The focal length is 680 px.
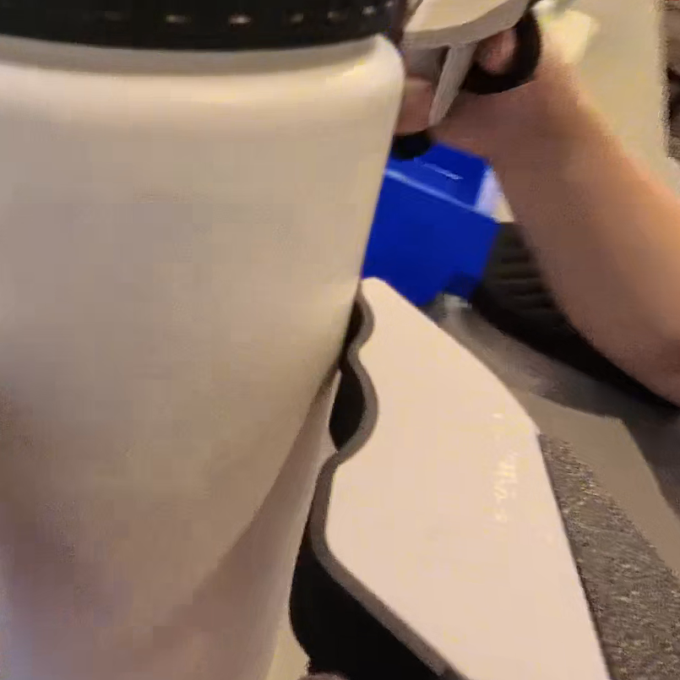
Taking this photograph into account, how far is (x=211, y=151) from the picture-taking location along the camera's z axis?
7.3cm

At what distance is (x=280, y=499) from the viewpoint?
11.7 cm

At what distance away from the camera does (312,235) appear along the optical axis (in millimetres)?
88

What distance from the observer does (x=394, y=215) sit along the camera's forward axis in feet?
1.544

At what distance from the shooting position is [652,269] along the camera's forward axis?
0.465 m

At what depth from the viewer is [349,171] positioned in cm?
8.7

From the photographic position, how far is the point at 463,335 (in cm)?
54.8

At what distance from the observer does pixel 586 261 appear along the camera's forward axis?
0.464 metres
